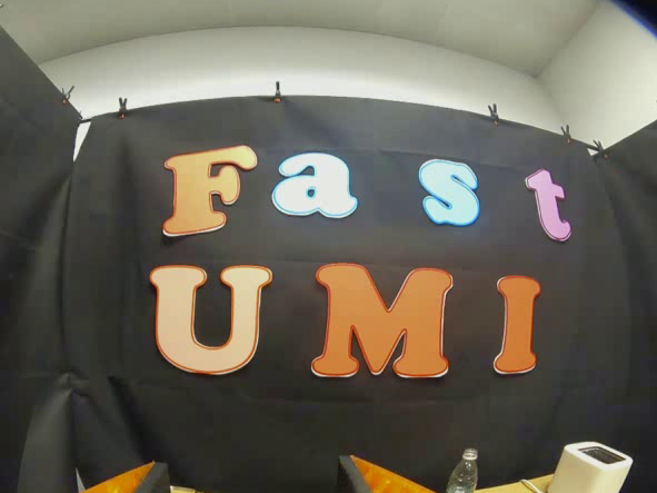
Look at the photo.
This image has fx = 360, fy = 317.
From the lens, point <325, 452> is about 765 mm away.
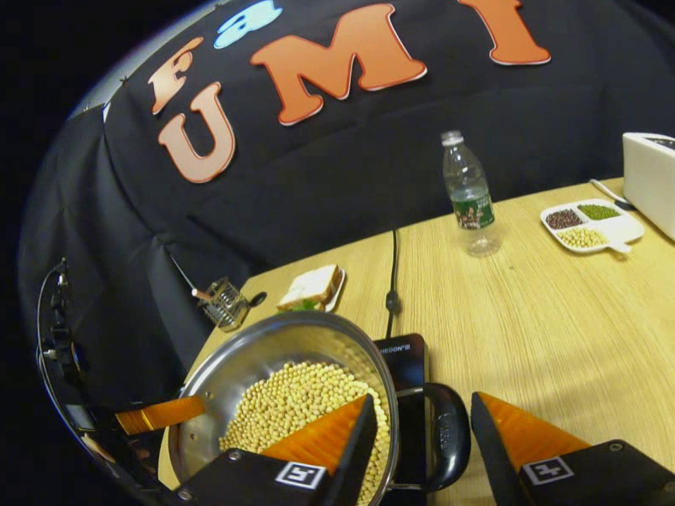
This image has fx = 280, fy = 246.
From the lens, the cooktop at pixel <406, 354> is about 249 mm away.
